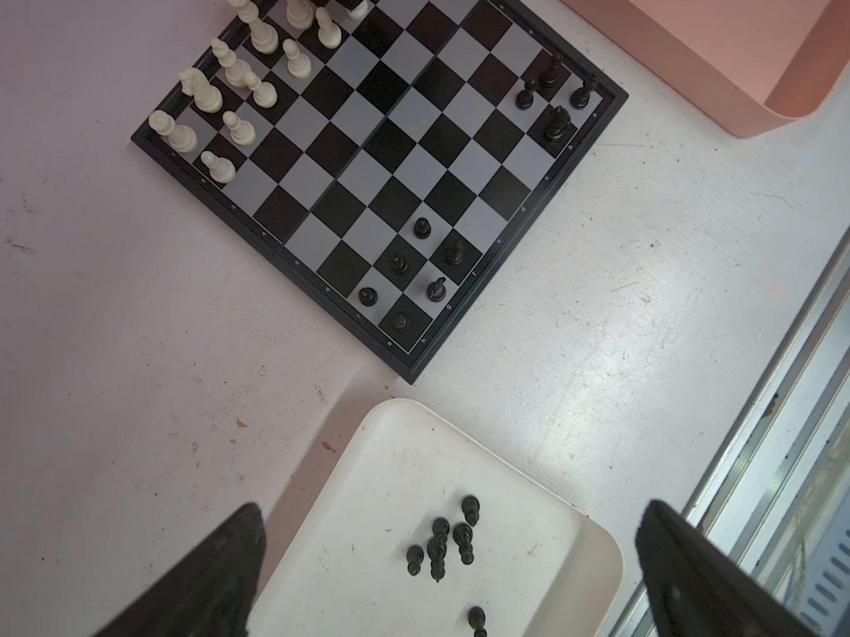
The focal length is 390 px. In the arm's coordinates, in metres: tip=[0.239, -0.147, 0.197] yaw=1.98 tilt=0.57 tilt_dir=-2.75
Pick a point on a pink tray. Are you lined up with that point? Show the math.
Pink tray: at (750, 34)
Going straight down, the gripper lands at: (441, 412)
Error right in the picture: about 0.244 m
Error up in the picture: about 0.274 m
Picture right, in the arm's axes = (cos(yaw), sin(yaw)) = (cos(1.98), sin(1.98)) = (-0.398, 0.917)
Picture up, in the arm's axes = (-sin(yaw), cos(yaw)) = (-0.917, -0.398)
Move = error right * picture right + error up * picture up = 0.244 * (-0.398, 0.917) + 0.274 * (-0.917, -0.398) = (-0.348, 0.115) m
Target = tip + move = (0.239, -0.147) + (-0.348, 0.115) = (-0.109, -0.032) m
Length of the move = sqrt((-0.348)^2 + 0.115^2) = 0.367 m
Lined up (within 0.02 m)? 0.367 >= 0.02, so no
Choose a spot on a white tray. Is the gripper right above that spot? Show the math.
White tray: at (342, 605)
Going straight down, the gripper lands at: (441, 412)
Error right in the picture: about -0.068 m
Error up in the picture: about -0.122 m
Picture right, in the arm's axes = (cos(yaw), sin(yaw)) = (cos(1.98), sin(1.98)) = (-0.398, 0.917)
Picture up, in the arm's axes = (-sin(yaw), cos(yaw)) = (-0.917, -0.398)
Move = error right * picture right + error up * picture up = -0.068 * (-0.398, 0.917) + (-0.122) * (-0.917, -0.398) = (0.139, -0.014) m
Target = tip + move = (0.239, -0.147) + (0.139, -0.014) = (0.378, -0.161) m
Length of the move = sqrt(0.139^2 + (-0.014)^2) = 0.140 m
Lined up (within 0.02 m)? 0.140 >= 0.02, so no
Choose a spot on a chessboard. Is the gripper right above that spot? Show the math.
Chessboard: at (397, 144)
Going straight down, the gripper lands at: (441, 412)
Error right in the picture: about -0.031 m
Error up in the picture: about 0.177 m
Picture right, in the arm's axes = (cos(yaw), sin(yaw)) = (cos(1.98), sin(1.98)) = (-0.398, 0.917)
Picture up, in the arm's axes = (-sin(yaw), cos(yaw)) = (-0.917, -0.398)
Move = error right * picture right + error up * picture up = -0.031 * (-0.398, 0.917) + 0.177 * (-0.917, -0.398) = (-0.150, -0.099) m
Target = tip + move = (0.239, -0.147) + (-0.150, -0.099) = (0.089, -0.246) m
Length of the move = sqrt((-0.150)^2 + (-0.099)^2) = 0.180 m
Lined up (within 0.02 m)? 0.180 >= 0.02, so no
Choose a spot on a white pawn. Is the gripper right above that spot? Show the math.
White pawn: at (179, 136)
Going straight down, the gripper lands at: (441, 412)
Error right in the picture: about -0.175 m
Error up in the picture: about 0.175 m
Picture right, in the arm's axes = (cos(yaw), sin(yaw)) = (cos(1.98), sin(1.98)) = (-0.398, 0.917)
Picture up, in the arm's axes = (-sin(yaw), cos(yaw)) = (-0.917, -0.398)
Move = error right * picture right + error up * picture up = -0.175 * (-0.398, 0.917) + 0.175 * (-0.917, -0.398) = (-0.091, -0.230) m
Target = tip + move = (0.239, -0.147) + (-0.091, -0.230) = (0.148, -0.377) m
Length of the move = sqrt((-0.091)^2 + (-0.230)^2) = 0.247 m
Lined up (within 0.02 m)? 0.247 >= 0.02, so no
